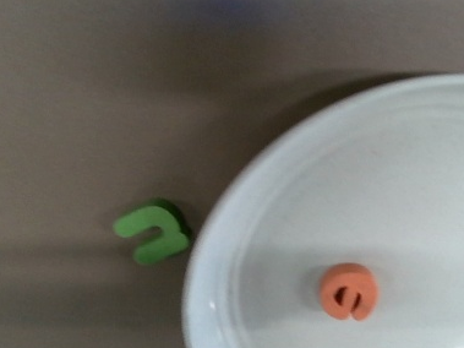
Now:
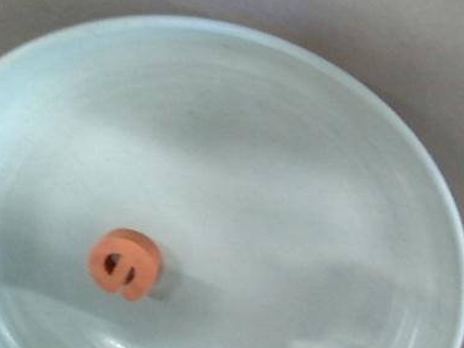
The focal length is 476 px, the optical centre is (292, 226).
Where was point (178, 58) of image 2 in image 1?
[365, 115]
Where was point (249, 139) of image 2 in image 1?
[427, 156]
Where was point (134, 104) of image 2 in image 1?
[329, 164]
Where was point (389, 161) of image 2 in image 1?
out of view
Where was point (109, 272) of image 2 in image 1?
[340, 303]
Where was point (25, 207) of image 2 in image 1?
[257, 276]
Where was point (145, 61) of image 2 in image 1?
[339, 128]
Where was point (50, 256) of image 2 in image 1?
[284, 307]
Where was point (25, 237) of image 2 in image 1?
[261, 299]
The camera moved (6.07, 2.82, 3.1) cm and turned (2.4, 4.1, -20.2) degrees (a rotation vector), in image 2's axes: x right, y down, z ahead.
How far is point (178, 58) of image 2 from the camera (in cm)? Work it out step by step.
In image 1: (365, 115)
Lens distortion: small
Corrected for the turn = (365, 115) rotated by (-2.4, -4.1, 20.2) degrees = (360, 162)
Disparity in x = 360 − 178 = 182 px
Pixels from centre = 360 − 292 = 68 px
Depth = (focal length × move right − pixels from centre × move ahead) / disparity = (476 × 6.07 − 68 × 3.1) / 182 = (2889.32 − 210.8) / 182 = 2678.52 / 182 = 14.7 cm
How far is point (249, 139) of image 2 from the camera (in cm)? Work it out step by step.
In image 1: (427, 156)
Lens distortion: small
Corrected for the turn = (427, 156) rotated by (-2.4, -4.1, 20.2) degrees = (403, 221)
Disparity in x = 403 − 249 = 154 px
Pixels from centre = 403 − 292 = 111 px
Depth = (focal length × move right − pixels from centre × move ahead) / disparity = (476 × 6.07 − 111 × 3.1) / 154 = (2889.32 − 344.1) / 154 = 2545.22 / 154 = 16.5 cm
